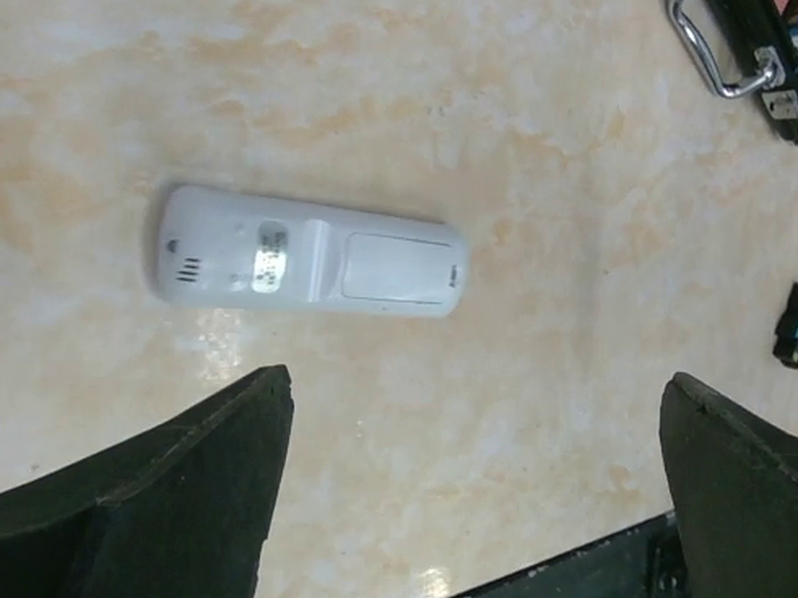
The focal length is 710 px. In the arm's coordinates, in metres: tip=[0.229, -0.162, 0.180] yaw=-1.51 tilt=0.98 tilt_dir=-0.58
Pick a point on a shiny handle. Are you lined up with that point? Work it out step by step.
Shiny handle: at (701, 52)
Going straight down, the gripper lands at: (195, 308)
Gap right in the image ≈ 0.340 m
Gap up in the image ≈ 0.139 m
Image right, in the arm's axes = (cos(yaw), sin(yaw)) = (cos(-1.51), sin(-1.51)) = (0.061, -0.998)
Image up, in the arm's axes = (-sin(yaw), cos(yaw)) = (0.998, 0.061)
Move = gap right × image right + gap up × image up = 0.340 × (0.061, -0.998) + 0.139 × (0.998, 0.061) = (0.159, -0.331) m
New position = tip + move = (0.229, -0.162) + (0.159, -0.331) = (0.388, -0.493) m
Distance to move = √(0.159² + (-0.331)²) = 0.367 m
Lined up (within 0.02 m)? 0.367 ≥ 0.02, so no
